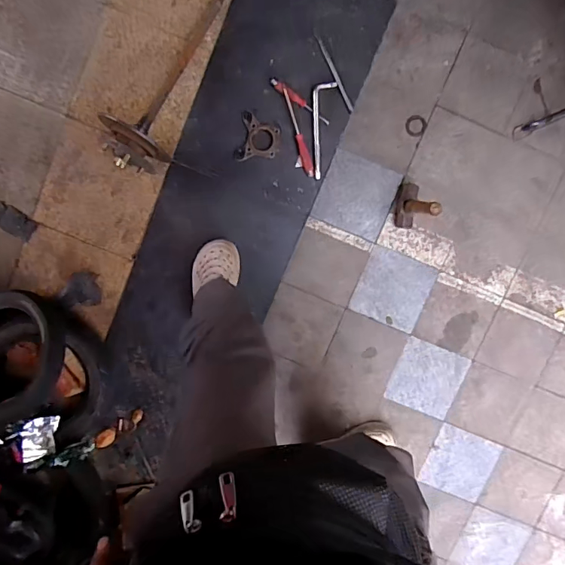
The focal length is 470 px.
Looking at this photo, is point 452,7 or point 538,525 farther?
point 538,525

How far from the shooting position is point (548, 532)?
142.1 centimetres

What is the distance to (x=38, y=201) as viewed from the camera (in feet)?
4.251

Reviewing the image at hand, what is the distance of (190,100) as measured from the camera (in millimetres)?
1248

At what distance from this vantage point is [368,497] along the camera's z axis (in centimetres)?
43.8

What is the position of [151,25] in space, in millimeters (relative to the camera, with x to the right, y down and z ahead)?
(-339, -668, 1214)

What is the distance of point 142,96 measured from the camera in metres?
1.259

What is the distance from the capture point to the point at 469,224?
128.9 cm

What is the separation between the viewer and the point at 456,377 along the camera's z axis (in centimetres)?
135.8

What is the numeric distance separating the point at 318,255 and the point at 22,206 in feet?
2.735

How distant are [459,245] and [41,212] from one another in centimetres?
116.6

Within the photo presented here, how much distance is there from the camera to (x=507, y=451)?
4.558 feet

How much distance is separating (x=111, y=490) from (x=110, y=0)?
53.17 inches

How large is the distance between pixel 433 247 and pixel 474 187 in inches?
7.69

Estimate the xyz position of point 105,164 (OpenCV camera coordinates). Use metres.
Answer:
(-0.482, -0.322, 1.276)

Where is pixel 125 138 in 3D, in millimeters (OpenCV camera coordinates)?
(-386, -352, 1148)

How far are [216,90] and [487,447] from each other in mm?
1280

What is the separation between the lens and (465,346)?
52.89 inches

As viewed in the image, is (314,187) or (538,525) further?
(538,525)

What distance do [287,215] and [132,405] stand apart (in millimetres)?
710

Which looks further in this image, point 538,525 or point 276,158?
point 538,525
